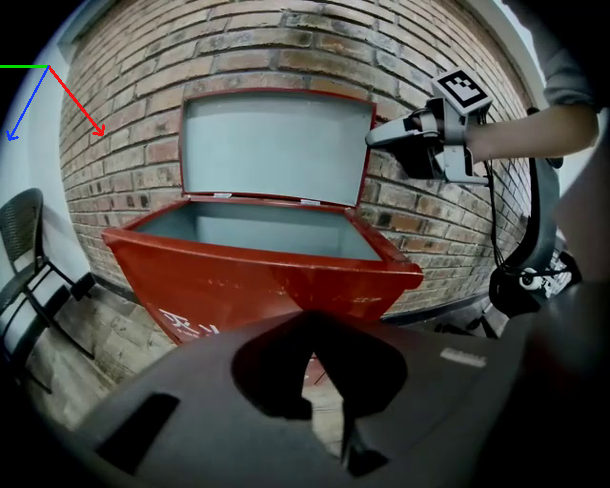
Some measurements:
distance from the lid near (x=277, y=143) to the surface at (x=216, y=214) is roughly 18.4 centimetres
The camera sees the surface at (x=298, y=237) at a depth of 30.0 centimetres.
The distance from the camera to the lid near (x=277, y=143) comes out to 23.1 centimetres.
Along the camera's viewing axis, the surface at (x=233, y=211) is 26.5 centimetres out.
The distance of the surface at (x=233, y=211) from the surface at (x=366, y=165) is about 27.4 centimetres.
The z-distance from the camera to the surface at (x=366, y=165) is 24.2 centimetres.
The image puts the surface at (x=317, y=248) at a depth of 31.4 centimetres.
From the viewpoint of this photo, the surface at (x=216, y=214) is 26.4 centimetres away.
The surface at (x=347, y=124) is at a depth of 21.9 centimetres.
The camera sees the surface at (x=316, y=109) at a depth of 20.5 centimetres.
